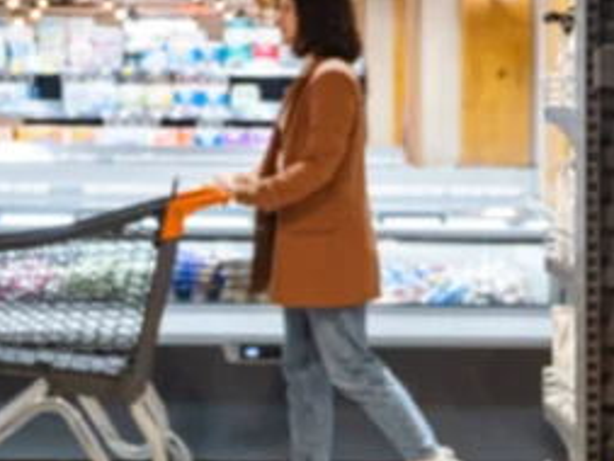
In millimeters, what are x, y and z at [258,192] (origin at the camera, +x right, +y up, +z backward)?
(-146, 113, -6049)

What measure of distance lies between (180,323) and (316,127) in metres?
1.51

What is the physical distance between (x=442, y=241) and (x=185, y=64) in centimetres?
592

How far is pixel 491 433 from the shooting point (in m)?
7.42

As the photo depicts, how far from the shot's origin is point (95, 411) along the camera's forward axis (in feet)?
21.0

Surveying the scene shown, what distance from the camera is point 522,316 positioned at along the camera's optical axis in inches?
295

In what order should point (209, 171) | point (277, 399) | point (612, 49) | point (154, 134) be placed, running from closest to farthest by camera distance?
point (612, 49) < point (277, 399) < point (209, 171) < point (154, 134)

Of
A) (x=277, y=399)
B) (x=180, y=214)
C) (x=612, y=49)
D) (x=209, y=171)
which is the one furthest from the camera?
(x=209, y=171)

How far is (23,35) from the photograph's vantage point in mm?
12448

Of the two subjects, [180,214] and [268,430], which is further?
[268,430]

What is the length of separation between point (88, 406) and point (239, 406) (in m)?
1.07

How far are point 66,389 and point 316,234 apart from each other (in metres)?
0.91

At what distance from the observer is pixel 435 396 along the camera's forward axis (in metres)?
7.41

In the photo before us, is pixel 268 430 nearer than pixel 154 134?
Yes

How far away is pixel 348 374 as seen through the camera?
618 centimetres

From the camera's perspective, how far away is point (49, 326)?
593cm

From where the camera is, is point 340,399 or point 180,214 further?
point 340,399

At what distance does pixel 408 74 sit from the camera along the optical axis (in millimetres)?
14221

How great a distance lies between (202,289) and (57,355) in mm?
1679

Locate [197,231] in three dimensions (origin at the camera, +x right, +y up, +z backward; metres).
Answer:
(-0.41, 0.00, -7.58)

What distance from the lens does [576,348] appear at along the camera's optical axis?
3.82 meters

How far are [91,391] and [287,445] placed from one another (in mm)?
1669

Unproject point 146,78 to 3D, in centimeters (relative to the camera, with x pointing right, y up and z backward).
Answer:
(-107, 101, -1346)
